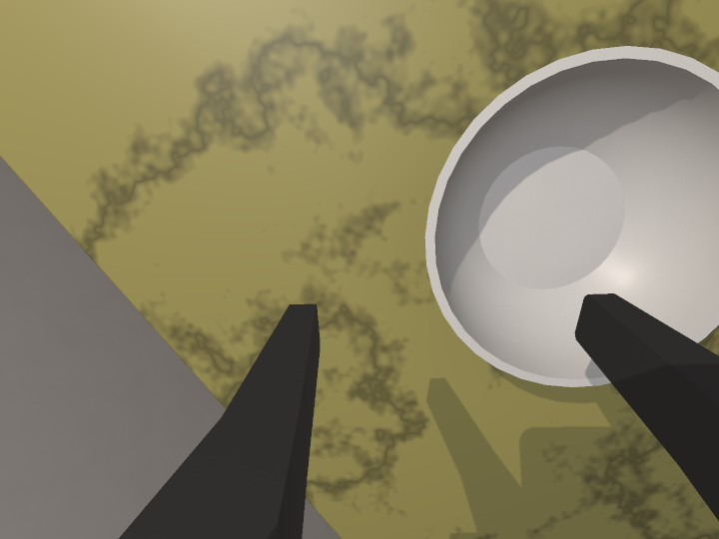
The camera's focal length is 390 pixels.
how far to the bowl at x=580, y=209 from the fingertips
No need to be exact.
9 centimetres.
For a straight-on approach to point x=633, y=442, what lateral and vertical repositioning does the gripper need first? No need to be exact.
Right by 11 centimetres / down by 10 centimetres.
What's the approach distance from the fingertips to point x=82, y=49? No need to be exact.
9 centimetres.
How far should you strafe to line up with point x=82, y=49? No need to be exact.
Left by 12 centimetres.
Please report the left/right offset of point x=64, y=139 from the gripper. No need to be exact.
Left by 13 centimetres.
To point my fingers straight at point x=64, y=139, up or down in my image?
Up.
